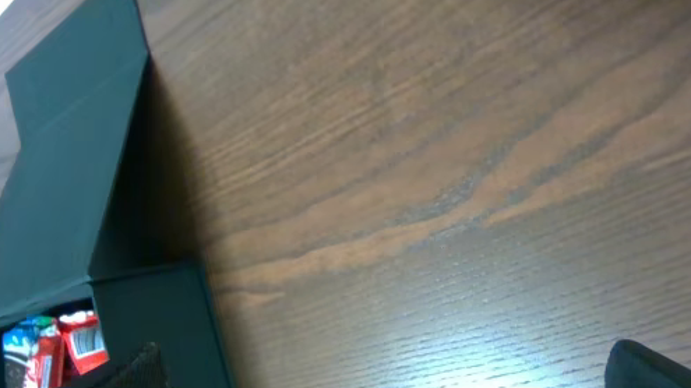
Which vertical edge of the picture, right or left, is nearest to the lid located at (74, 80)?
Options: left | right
left
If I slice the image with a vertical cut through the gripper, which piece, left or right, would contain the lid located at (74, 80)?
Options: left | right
left
